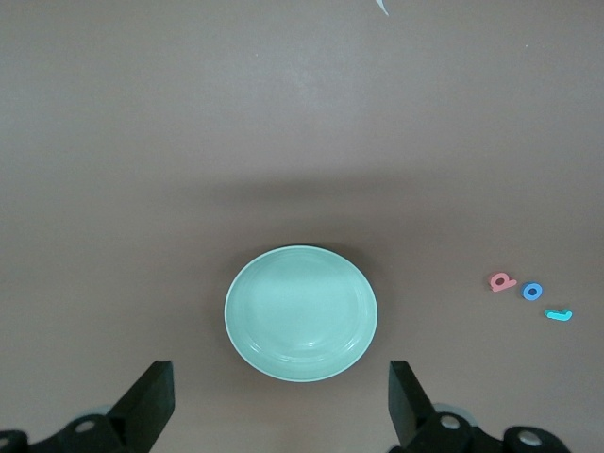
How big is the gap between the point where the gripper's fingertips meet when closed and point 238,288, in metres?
0.318

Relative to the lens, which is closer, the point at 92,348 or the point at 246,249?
the point at 246,249

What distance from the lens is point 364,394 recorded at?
0.538 m

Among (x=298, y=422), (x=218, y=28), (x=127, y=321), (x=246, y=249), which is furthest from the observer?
(x=298, y=422)

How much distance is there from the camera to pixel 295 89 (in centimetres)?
42.1

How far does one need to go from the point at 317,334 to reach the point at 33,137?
43.5cm

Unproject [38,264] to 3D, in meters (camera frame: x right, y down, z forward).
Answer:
(-0.356, 0.046, 0.484)

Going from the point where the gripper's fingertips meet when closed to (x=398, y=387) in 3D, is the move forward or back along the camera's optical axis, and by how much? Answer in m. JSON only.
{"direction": "back", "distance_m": 0.031}

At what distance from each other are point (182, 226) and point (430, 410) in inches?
16.08

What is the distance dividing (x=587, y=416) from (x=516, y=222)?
338 millimetres

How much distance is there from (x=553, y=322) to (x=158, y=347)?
555 millimetres

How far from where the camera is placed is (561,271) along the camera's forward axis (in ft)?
1.576

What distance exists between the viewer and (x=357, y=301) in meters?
0.486

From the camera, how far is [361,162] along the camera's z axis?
444 millimetres

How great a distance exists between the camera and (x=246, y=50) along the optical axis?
409 millimetres

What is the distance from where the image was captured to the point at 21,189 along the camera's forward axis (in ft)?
1.494

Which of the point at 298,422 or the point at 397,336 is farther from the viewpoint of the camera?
the point at 298,422

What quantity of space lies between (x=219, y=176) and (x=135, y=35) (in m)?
0.180

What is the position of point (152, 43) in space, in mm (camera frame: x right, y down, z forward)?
(-172, -210, 408)

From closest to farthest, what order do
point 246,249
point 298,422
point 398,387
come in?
point 398,387
point 246,249
point 298,422

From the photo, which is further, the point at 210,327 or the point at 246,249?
the point at 210,327

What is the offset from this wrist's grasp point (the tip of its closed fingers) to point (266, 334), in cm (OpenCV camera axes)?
(-4.2, 8.1, 34.0)

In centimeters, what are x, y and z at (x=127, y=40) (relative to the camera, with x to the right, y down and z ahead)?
(-19.9, -21.4, 40.7)

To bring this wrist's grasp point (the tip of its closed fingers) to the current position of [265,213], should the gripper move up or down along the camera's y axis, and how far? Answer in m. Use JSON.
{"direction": "up", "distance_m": 0.084}

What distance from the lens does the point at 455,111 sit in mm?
426

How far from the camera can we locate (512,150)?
43.8 cm

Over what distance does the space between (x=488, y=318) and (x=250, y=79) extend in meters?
0.439
